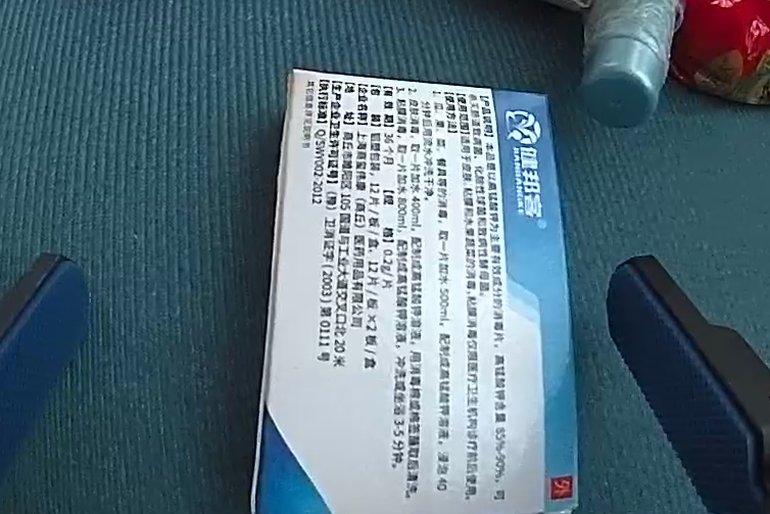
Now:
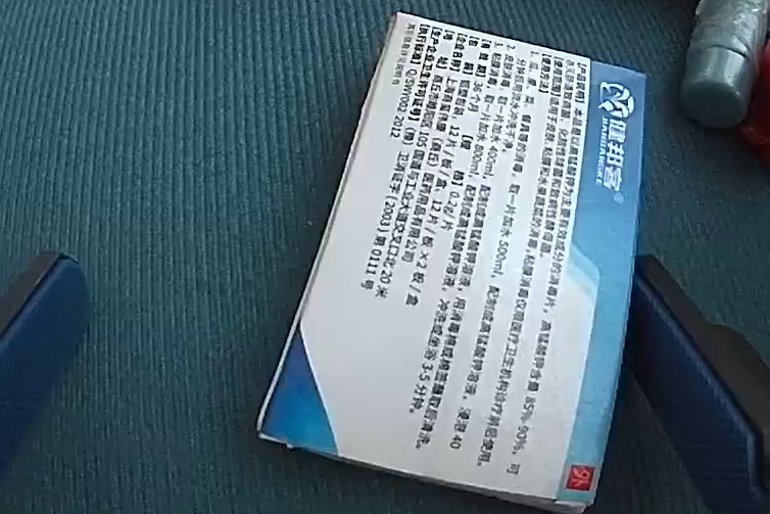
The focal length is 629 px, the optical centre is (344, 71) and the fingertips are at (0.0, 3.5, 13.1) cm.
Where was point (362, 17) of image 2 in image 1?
[214, 34]
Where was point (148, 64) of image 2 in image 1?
[8, 70]
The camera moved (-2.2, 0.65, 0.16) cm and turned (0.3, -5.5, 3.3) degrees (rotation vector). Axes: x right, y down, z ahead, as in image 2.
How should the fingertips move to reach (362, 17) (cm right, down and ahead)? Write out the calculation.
Same point in image 1: (214, 34)
Lens distortion: small
Without the rotation = (214, 34) rotated by (-0.3, 5.5, -3.3) degrees = (274, 44)
Shift in x = 274 - 362 = -88 px
Pixels from centre = 274 - 344 = -70 px
Depth = (focal length * move right - pixels from centre * move ahead) / shift = (629 * (-2.2) - (-70) * 0.16) / (-88) = (-1383.8 - (-11.2)) / (-88) = -1372.6 / (-88) = 15.6 cm
Right of the camera = (x - centre x) * depth / focal length = (362 - 344) * 15.6 / 629 = 0.4 cm
Down from the camera = (y - centre y) * depth / focal length = (17 - 71) * 15.6 / 629 = -1.3 cm
From the fingertips = (right, down, depth) - fingertips = (0.4, -1.3, 15.6) - (0.0, 3.5, 13.1) = (0.4, -4.8, 2.5) cm
Between the fingers? no
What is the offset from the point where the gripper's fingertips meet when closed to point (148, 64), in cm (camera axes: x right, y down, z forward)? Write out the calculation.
Same point in image 1: (8, 70)
Lens distortion: too large to triangulate
Estimated depth ≈ 14.3 cm
Right of the camera = (x - centre x) * depth / focal length = (148 - 344) * 14.3 / 629 = -4.5 cm
Down from the camera = (y - centre y) * depth / focal length = (64 - 71) * 14.3 / 629 = -0.2 cm
From the fingertips = (right, down, depth) - fingertips = (-4.5, -0.2, 14.3) - (0.0, 3.5, 13.1) = (-4.5, -3.7, 1.2) cm
Between the fingers? no
